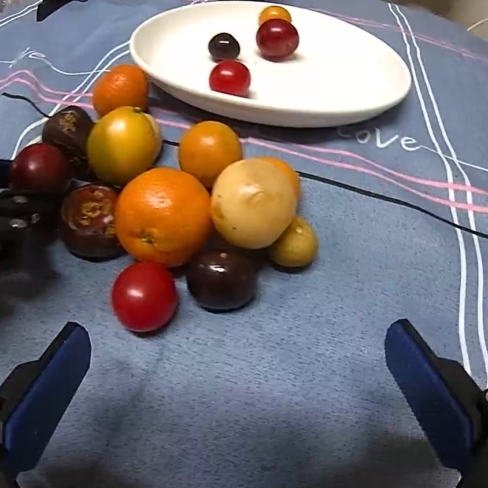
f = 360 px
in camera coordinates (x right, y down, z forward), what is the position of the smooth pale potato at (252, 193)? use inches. (0.2, -0.4, 5.5)
